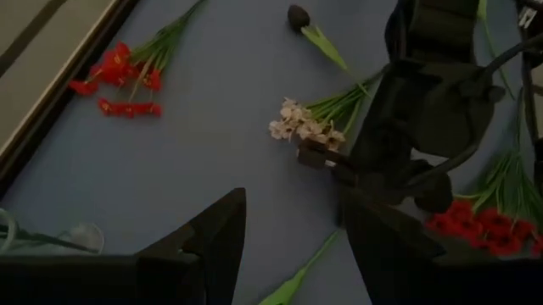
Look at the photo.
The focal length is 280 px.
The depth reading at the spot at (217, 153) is 39 cm.
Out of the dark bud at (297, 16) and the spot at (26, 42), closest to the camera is the dark bud at (297, 16).
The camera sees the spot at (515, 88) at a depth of 51 cm.
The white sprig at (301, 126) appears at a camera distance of 38 cm.
